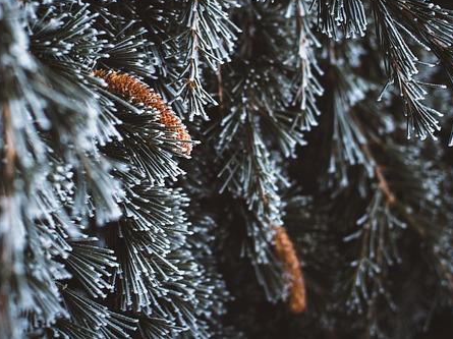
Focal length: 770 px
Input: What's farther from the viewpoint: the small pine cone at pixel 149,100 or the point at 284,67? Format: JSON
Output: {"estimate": "point at 284,67"}
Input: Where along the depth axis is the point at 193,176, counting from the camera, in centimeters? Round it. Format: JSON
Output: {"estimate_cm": 46}
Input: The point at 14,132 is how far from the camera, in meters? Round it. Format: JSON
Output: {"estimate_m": 0.32}
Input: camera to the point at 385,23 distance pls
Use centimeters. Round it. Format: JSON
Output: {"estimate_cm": 38}
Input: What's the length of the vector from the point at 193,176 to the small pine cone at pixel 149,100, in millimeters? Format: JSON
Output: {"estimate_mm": 92}
